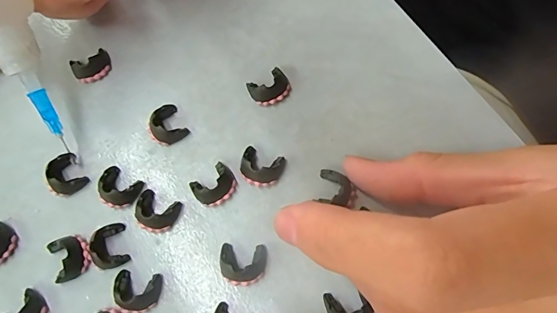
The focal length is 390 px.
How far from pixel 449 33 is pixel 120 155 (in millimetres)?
264

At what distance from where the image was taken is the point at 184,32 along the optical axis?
0.575 feet

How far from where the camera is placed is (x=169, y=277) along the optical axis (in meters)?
0.141

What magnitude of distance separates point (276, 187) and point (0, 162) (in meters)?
0.114

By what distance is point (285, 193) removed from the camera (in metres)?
0.148

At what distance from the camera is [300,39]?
0.551ft

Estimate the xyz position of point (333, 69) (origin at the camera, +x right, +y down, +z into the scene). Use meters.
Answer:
(0.023, -0.036, 0.162)

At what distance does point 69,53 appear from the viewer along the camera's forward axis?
17.3cm

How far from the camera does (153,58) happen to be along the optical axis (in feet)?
0.562

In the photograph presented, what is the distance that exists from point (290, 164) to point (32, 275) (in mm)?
103

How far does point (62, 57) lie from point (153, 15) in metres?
0.043

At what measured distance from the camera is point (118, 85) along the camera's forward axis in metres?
0.168

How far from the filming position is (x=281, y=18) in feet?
0.562

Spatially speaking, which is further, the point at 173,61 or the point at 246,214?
the point at 173,61

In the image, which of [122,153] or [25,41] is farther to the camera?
[122,153]

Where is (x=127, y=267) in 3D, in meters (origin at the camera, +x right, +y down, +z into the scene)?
(-0.055, 0.040, 0.143)

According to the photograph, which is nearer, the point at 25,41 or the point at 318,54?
the point at 25,41

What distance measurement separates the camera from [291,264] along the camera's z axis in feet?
0.453

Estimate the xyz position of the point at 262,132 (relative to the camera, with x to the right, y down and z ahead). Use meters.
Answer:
(-0.006, -0.010, 0.156)

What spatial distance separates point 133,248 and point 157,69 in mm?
75

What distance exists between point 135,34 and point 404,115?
0.398ft
